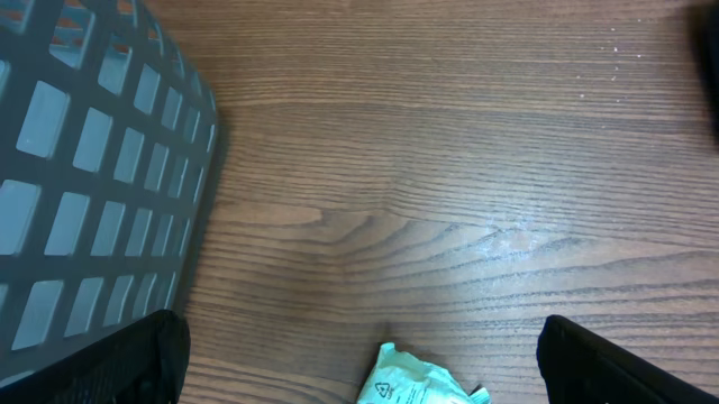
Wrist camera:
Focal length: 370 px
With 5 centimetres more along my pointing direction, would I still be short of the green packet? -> Yes.
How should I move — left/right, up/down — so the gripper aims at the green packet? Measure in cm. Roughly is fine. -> right 3, down 13
